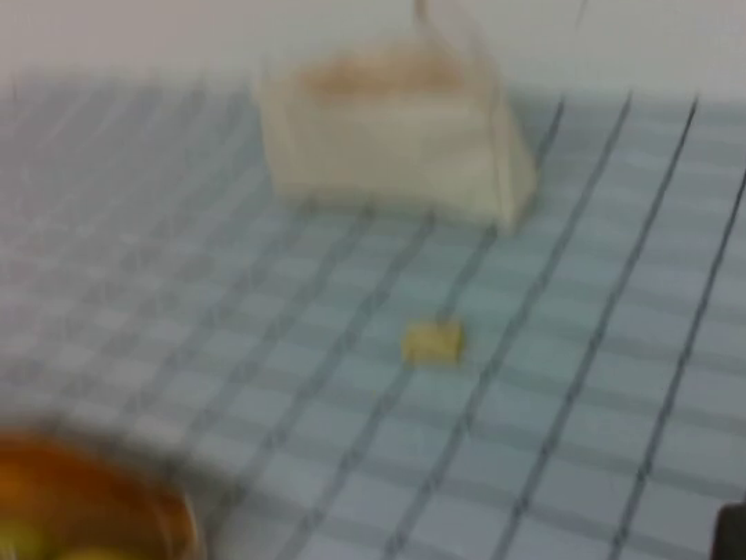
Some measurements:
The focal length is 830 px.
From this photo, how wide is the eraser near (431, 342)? 4.0 cm.
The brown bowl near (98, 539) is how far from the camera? 43.0 cm.
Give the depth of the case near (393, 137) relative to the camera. 53.6 cm.
